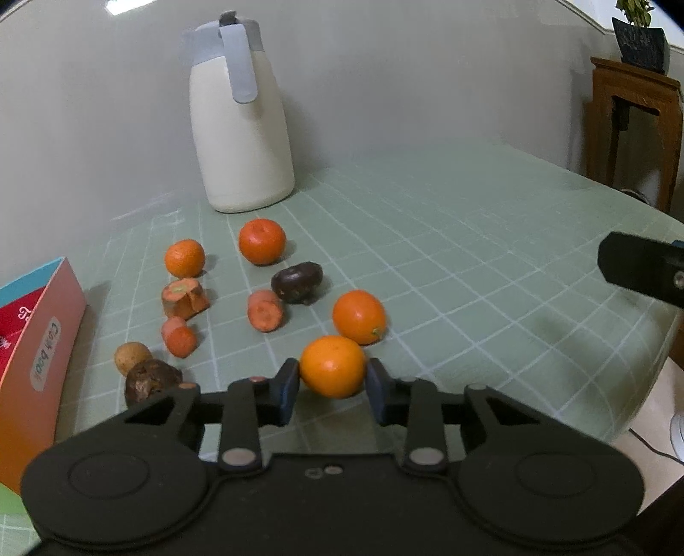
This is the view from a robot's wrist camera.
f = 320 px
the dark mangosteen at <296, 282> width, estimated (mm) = 34
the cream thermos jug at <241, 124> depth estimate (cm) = 32.0
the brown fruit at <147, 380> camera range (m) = 0.142
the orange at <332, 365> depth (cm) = 13.9
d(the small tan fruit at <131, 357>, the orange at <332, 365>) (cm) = 12.1
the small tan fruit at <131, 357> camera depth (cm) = 15.7
